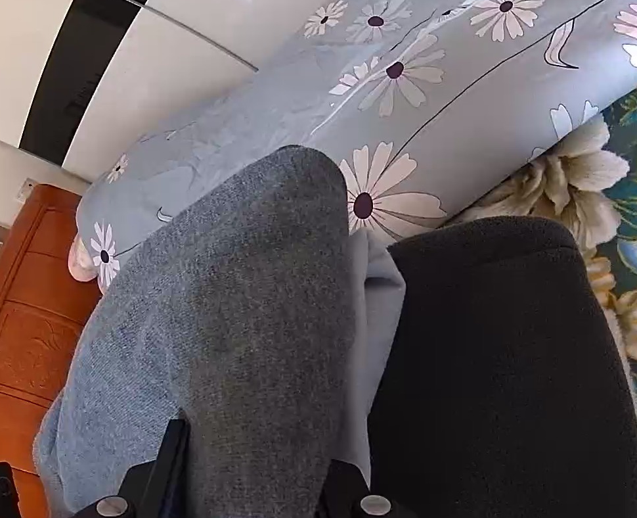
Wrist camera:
1. What's the depth to the grey sweater at pixel (230, 335)? No need to be exact.
Around 0.1 m.
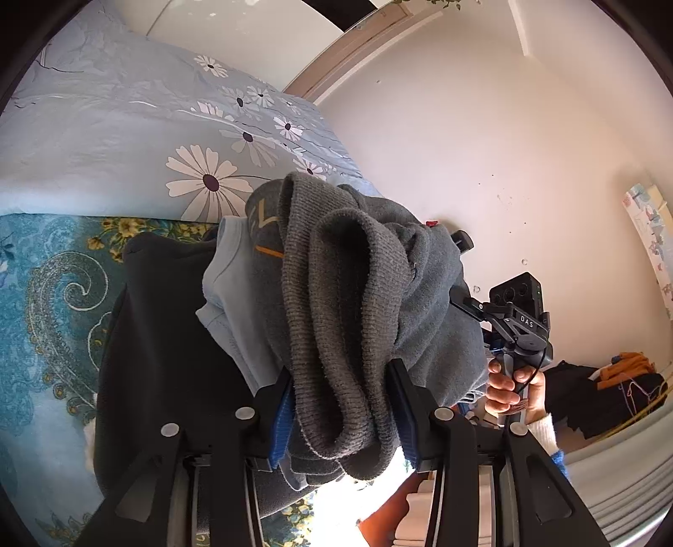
2. What's the depth to pixel (276, 152)? No need to be exact.
Around 0.7 m.
